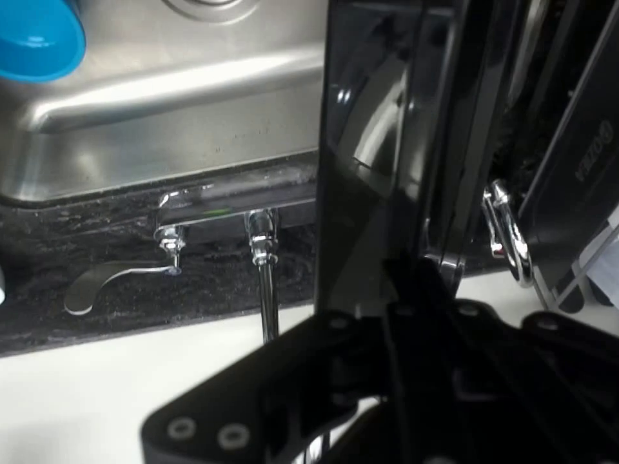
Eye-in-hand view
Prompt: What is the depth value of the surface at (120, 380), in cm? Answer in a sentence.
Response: The image puts the surface at (120, 380) at a depth of 59.5 cm.

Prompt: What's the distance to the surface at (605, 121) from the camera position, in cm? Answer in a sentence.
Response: The camera is separated from the surface at (605, 121) by 30.0 cm.

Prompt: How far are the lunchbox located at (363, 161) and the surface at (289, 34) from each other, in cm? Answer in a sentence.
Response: The 3D distance between the lunchbox located at (363, 161) and the surface at (289, 34) comes to 39.2 cm.

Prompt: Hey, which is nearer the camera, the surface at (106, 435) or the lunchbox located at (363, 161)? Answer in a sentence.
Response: Measured from the camera, the closer of the surface at (106, 435) and the lunchbox located at (363, 161) is the lunchbox located at (363, 161).

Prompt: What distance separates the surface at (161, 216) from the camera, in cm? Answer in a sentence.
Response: The distance from the camera to the surface at (161, 216) is 56.5 cm.

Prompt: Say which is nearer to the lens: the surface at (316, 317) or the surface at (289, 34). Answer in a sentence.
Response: In the comparison between the surface at (316, 317) and the surface at (289, 34), the closer to the camera is the surface at (316, 317).

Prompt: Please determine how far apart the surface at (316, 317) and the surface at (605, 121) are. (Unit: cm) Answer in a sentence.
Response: The 3D distance between the surface at (316, 317) and the surface at (605, 121) comes to 27.5 cm.

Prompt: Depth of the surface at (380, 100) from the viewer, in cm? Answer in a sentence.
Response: The depth at the surface at (380, 100) is 16.8 cm.

